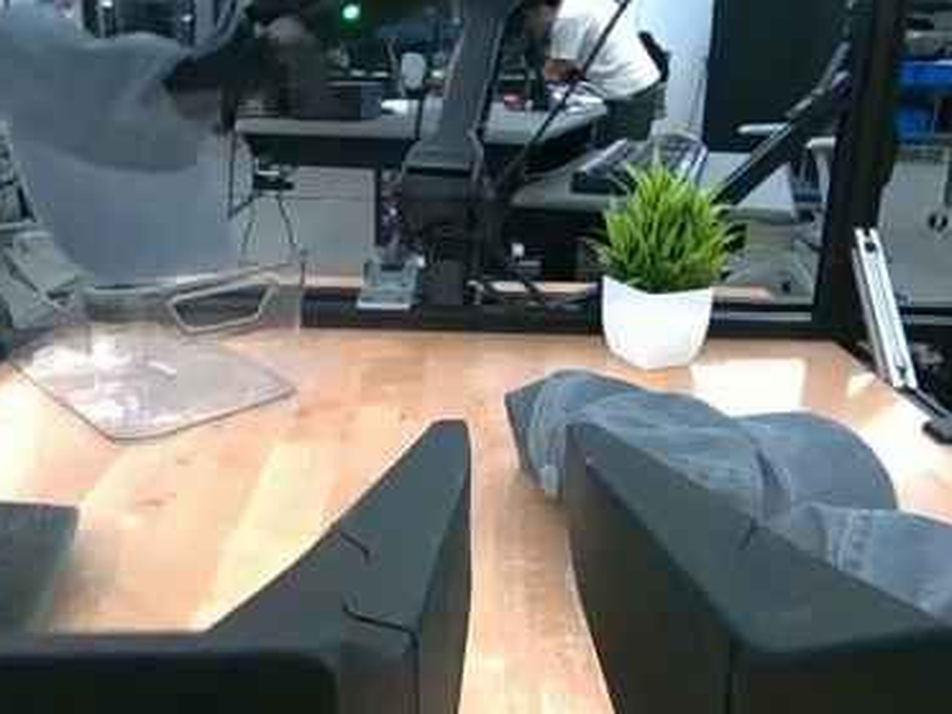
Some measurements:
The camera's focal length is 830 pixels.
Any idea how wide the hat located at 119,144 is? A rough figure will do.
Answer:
13 centimeters.
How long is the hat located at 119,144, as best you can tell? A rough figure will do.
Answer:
20 centimeters.
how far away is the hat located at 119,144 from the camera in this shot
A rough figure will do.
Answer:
56 centimeters.
